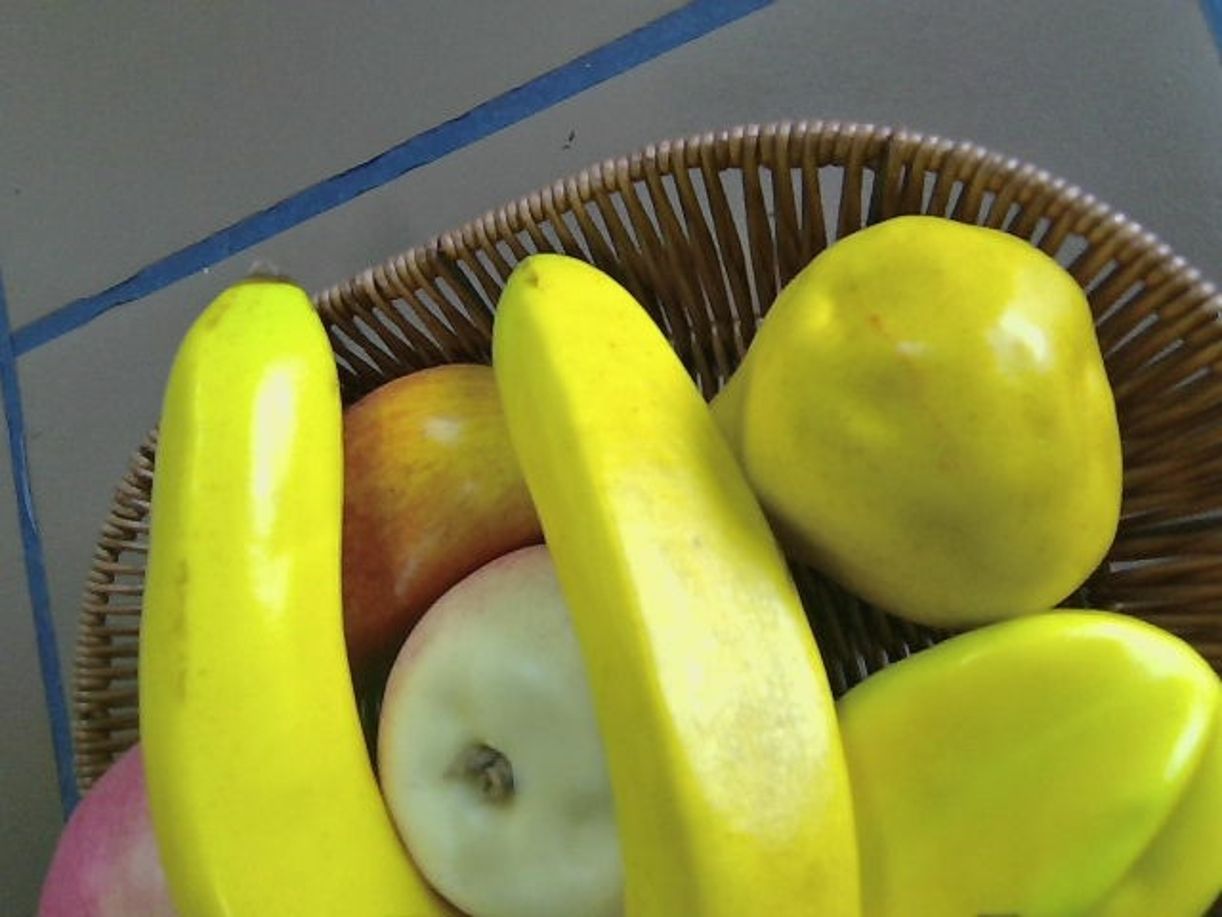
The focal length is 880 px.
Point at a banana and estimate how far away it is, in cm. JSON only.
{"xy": [715, 707], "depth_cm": 13.7}
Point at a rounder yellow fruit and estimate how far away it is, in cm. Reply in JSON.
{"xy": [913, 411], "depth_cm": 13.9}
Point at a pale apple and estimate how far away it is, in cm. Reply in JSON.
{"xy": [493, 778], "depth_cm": 16.7}
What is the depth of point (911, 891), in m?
0.148
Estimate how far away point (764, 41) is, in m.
0.236
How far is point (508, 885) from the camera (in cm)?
16.5
